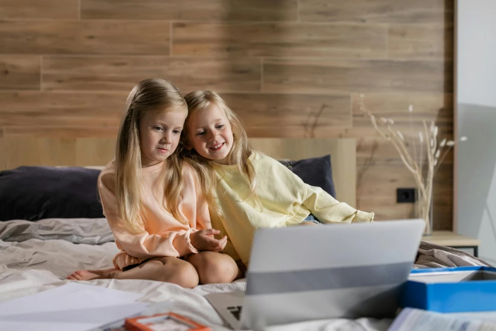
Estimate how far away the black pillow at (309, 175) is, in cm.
236.5
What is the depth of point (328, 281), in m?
0.878
